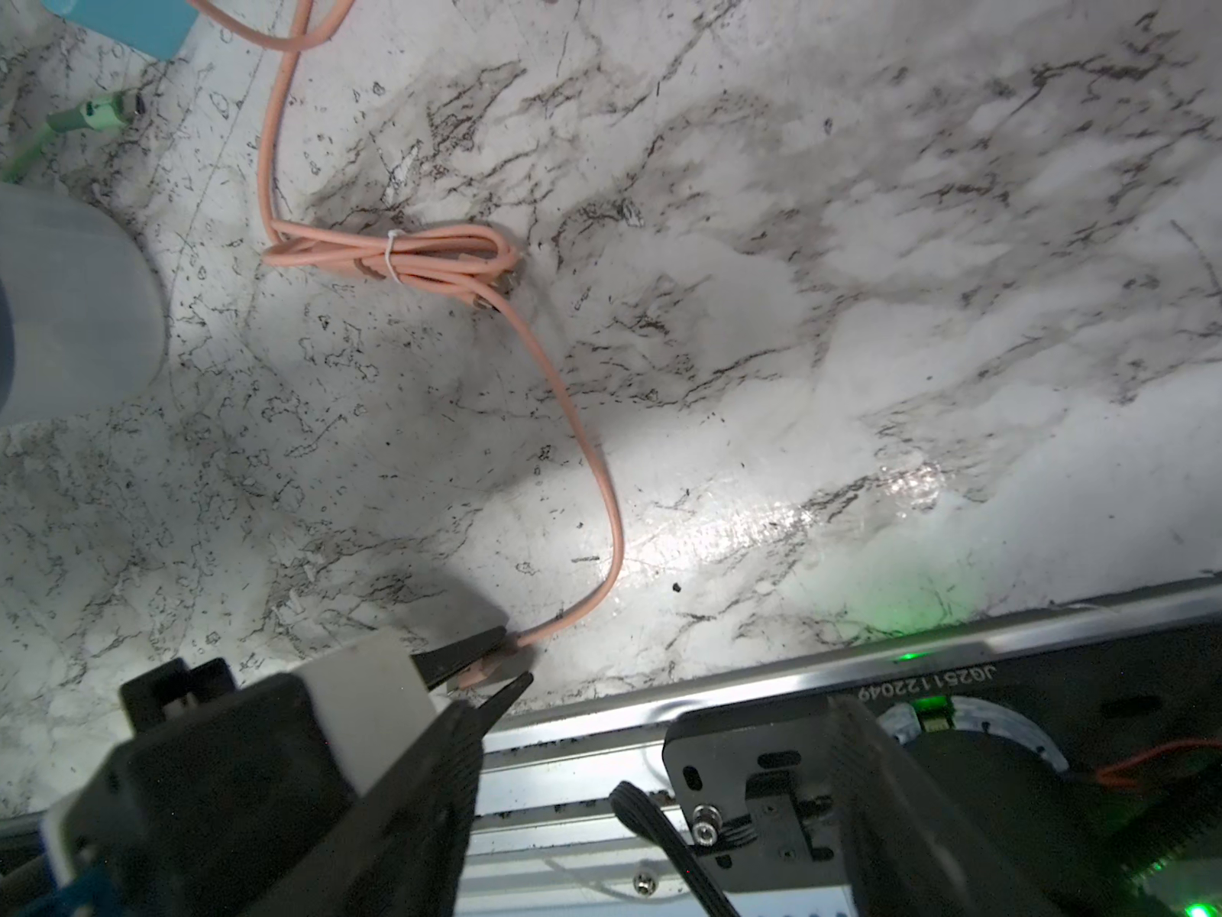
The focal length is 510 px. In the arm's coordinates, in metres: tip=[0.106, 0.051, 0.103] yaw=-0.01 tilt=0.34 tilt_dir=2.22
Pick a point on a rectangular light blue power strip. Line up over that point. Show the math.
Rectangular light blue power strip: pixel (146, 36)
Going straight down, the gripper lands at: (713, 538)
Gap right in the image ≈ -0.209 m
Gap up in the image ≈ 0.167 m
Image right, in the arm's axes = (cos(yaw), sin(yaw)) = (cos(-0.01), sin(-0.01)) = (1.000, -0.010)
Image up, in the arm's axes = (-sin(yaw), cos(yaw)) = (0.010, 1.000)
Move = gap right × image right + gap up × image up = -0.209 × (1.000, -0.010) + 0.167 × (0.010, 1.000) = (-0.207, 0.169) m
Target = tip + move = (0.106, 0.051) + (-0.207, 0.169) = (-0.101, 0.220) m
Distance to move = √((-0.207)² + 0.169²) = 0.267 m
Lined up to begin with (within 0.02 m)? 0.267 ≥ 0.02, so no
